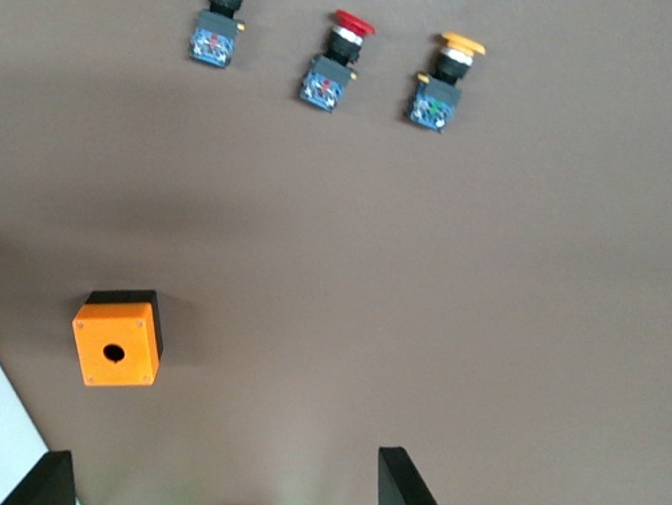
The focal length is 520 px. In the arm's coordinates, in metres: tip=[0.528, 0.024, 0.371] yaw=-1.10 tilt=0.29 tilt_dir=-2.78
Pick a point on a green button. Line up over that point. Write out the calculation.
Green button: at (221, 10)
Where the gripper would land: (257, 181)
Error right in the picture ≈ -0.028 m
Error up in the picture ≈ 0.150 m
Picture right, in the arm's axes = (cos(yaw), sin(yaw)) = (cos(-1.10), sin(-1.10)) = (0.454, -0.891)
Picture up, in the arm's axes = (-sin(yaw), cos(yaw)) = (0.891, 0.454)
Move = error right · picture right + error up · picture up = -0.028 · (0.454, -0.891) + 0.150 · (0.891, 0.454) = (0.121, 0.093) m
Goal = tip + move = (0.528, 0.024) + (0.121, 0.093) = (0.649, 0.117) m
Distance to move = √(0.121² + 0.093²) = 0.153 m
Lined up before moving (within 0.02 m)? 0.153 ≥ 0.02, so no
